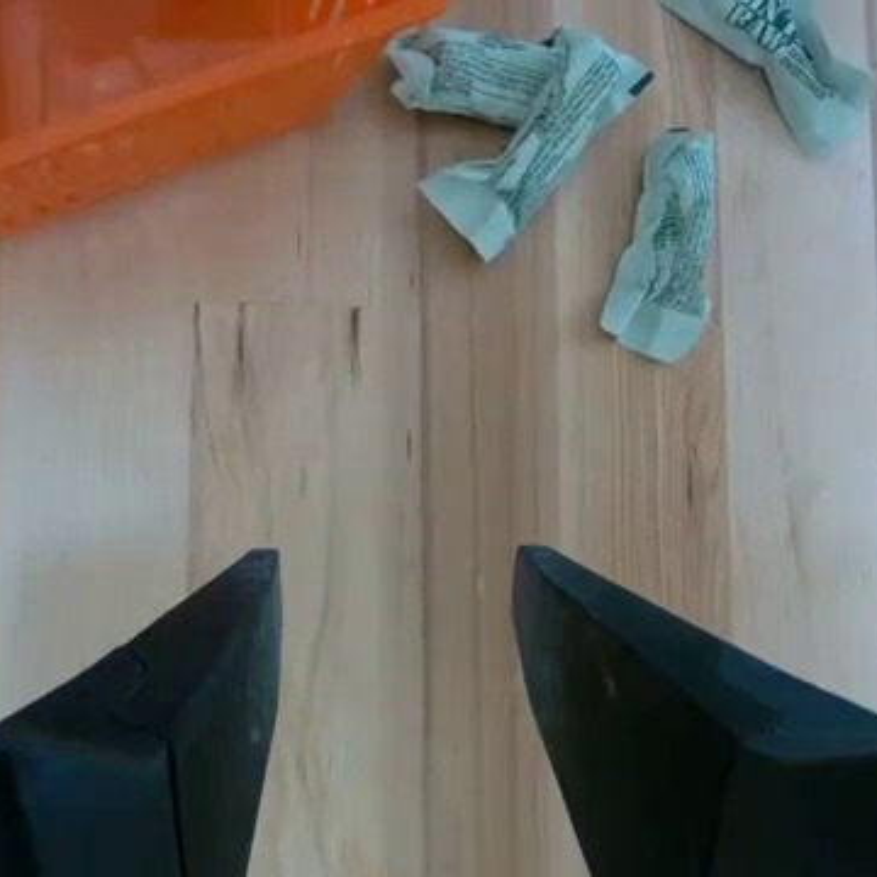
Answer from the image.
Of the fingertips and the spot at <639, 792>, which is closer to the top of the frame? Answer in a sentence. The fingertips are nearer the top of the frame than the spot at <639, 792>.
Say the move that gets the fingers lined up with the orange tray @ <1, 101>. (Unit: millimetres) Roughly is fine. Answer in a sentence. Shift 87 millimeters left and 69 millimeters up.
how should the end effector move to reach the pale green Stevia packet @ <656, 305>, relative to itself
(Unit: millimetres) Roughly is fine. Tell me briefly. Approximately 67 millimeters right, 23 millimeters up and 94 millimeters forward.
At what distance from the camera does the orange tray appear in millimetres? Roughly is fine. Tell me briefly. 179 millimeters from the camera.
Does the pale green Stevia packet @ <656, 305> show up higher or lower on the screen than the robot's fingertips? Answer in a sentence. In the picture, the pale green Stevia packet @ <656, 305> appears higher than the robot's fingertips.
